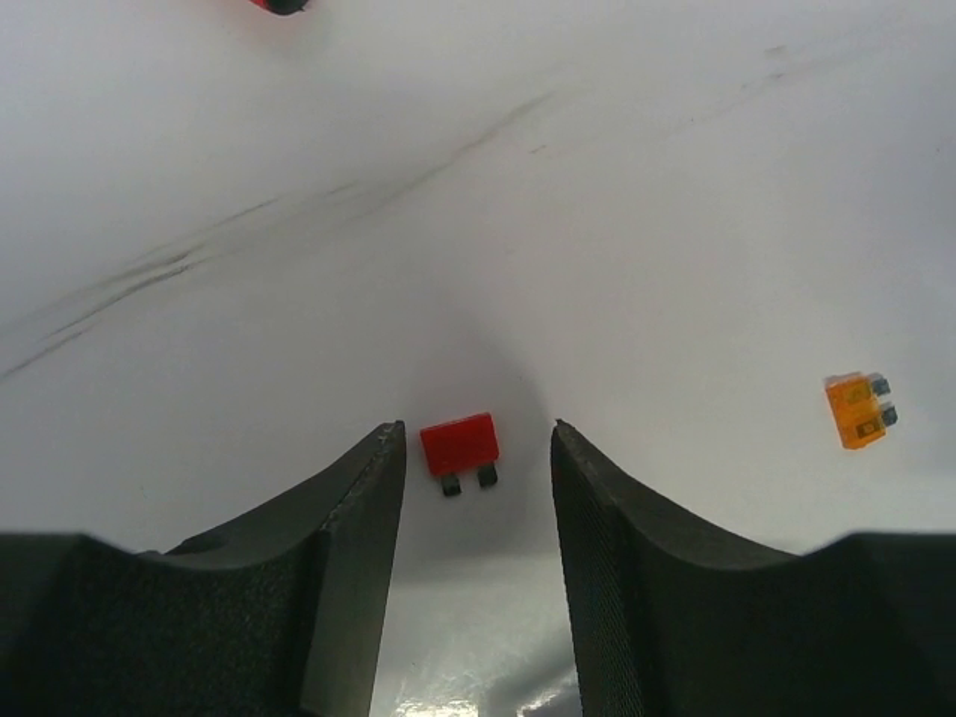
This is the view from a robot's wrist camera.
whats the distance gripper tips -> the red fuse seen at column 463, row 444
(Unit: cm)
0.6 cm.
